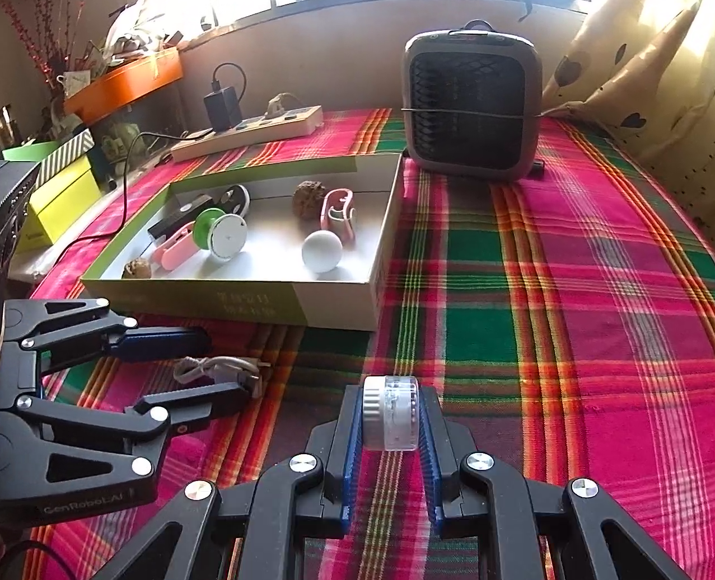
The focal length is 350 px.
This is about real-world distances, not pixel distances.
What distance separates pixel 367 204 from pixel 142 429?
0.719ft

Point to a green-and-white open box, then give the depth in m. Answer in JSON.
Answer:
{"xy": [332, 303], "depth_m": 0.168}

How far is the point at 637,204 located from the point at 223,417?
1.206ft

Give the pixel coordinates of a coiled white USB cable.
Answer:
(220,368)

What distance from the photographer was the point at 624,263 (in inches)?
7.37

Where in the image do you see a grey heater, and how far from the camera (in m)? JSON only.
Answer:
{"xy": [473, 102], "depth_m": 0.231}

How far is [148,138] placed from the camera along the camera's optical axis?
1.847 ft

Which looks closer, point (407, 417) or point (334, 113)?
point (407, 417)

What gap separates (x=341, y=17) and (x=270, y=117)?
23.0 centimetres

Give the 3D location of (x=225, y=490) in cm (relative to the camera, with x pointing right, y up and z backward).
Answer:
(-3.4, -4.9, -7.1)

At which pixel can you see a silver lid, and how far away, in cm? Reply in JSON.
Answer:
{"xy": [389, 410], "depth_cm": 10.3}

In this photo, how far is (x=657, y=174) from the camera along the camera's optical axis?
36.6 cm

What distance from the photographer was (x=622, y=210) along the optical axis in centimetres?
23.2

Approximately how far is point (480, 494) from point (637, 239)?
0.247 metres

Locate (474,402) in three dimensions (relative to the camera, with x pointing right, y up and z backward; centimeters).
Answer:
(5.1, -5.0, -14.1)

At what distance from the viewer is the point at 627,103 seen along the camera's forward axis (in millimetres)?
321

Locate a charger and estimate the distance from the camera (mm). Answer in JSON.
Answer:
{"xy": [222, 110], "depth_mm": 448}

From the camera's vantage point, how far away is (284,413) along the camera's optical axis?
15.2 centimetres

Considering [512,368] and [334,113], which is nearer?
[512,368]

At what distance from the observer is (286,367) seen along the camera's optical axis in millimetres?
171

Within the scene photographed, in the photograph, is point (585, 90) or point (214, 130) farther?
point (214, 130)

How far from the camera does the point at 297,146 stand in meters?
0.401
